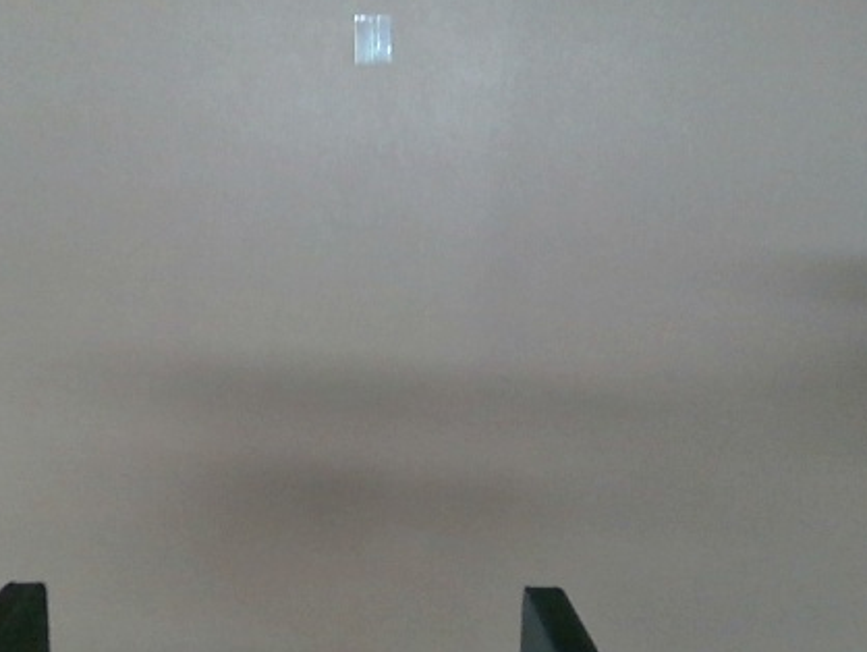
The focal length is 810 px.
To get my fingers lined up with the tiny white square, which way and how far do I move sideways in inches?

Right 1.2 inches.

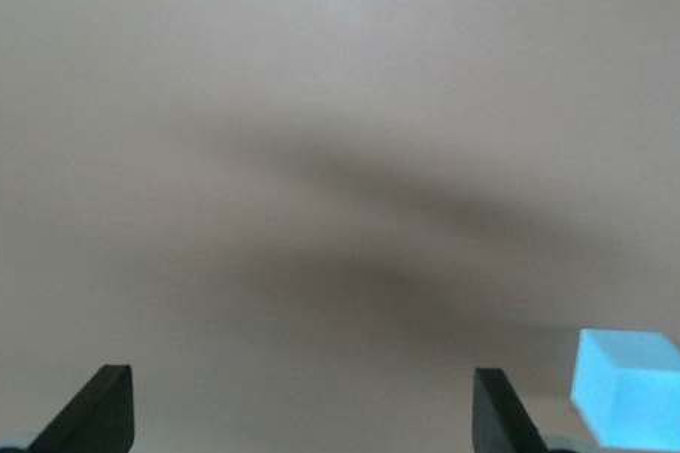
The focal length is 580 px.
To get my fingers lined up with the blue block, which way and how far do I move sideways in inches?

Right 8.2 inches.

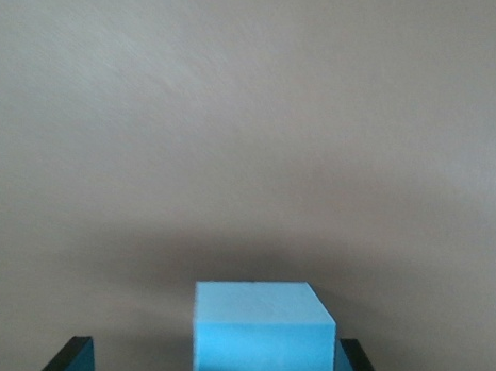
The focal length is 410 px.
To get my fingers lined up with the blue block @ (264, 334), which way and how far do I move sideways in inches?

Right 0.7 inches.

